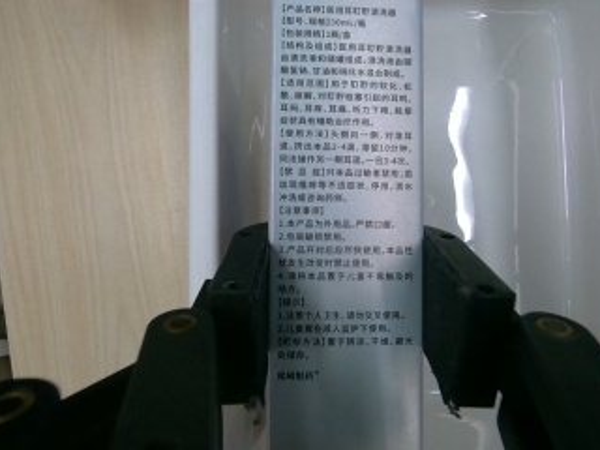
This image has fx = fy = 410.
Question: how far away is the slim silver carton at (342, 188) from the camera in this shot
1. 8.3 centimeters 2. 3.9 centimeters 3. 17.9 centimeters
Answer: 1.

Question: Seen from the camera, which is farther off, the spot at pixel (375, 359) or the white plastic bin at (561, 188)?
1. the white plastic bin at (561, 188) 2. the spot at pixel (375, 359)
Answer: 1.

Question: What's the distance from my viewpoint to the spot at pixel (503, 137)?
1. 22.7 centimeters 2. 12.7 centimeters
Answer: 1.

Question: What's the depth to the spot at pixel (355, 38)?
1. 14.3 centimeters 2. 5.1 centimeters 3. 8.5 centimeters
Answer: 3.

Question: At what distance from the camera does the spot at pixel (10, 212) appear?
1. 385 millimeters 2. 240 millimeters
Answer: 2.

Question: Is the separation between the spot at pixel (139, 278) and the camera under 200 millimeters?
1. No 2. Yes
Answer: 1.

